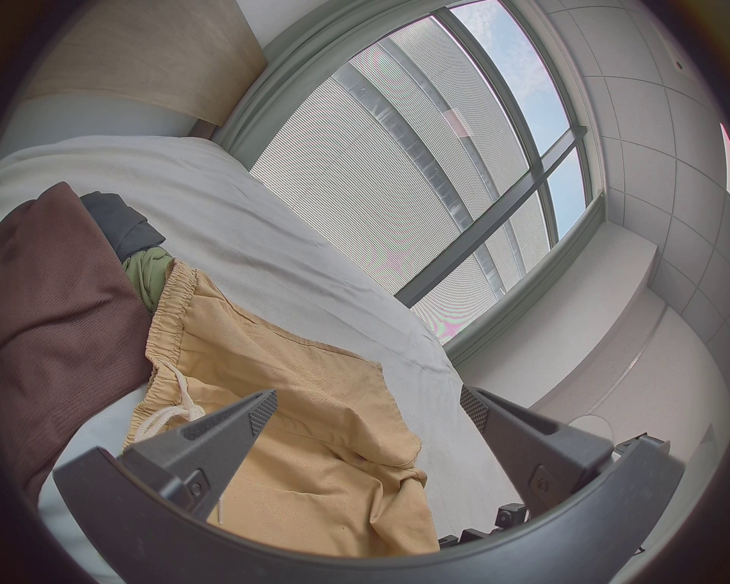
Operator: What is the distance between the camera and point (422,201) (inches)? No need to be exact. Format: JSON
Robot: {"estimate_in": 46}
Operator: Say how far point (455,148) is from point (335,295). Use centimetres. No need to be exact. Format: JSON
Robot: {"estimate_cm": 116}
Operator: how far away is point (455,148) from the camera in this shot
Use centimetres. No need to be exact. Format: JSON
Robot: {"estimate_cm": 97}
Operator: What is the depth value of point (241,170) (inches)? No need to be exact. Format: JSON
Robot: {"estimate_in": 29}
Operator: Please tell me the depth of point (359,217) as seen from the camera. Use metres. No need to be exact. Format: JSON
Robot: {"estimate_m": 1.14}
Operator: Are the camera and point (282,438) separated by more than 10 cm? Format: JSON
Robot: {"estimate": true}
